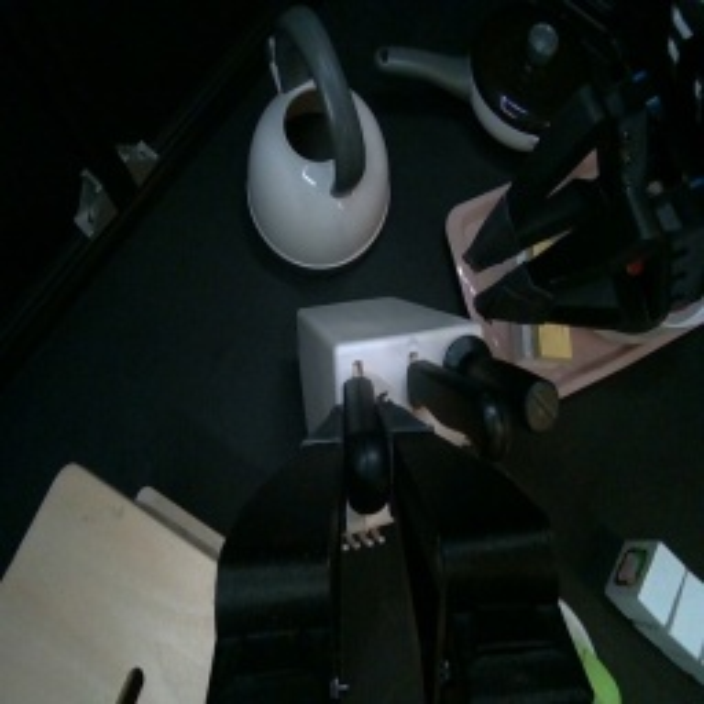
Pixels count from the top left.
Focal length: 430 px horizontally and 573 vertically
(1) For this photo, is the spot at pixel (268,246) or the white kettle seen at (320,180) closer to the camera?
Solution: white kettle seen at (320,180)
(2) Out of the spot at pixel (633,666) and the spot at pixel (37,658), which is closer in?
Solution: spot at pixel (37,658)
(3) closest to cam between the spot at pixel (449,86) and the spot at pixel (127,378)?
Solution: spot at pixel (127,378)
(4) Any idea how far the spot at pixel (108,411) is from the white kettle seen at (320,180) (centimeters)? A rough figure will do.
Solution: 21
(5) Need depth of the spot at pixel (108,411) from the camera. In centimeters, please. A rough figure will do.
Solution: 34
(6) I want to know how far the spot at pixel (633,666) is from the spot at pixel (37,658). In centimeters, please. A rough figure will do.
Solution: 37
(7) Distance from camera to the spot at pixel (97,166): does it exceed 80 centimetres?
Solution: no
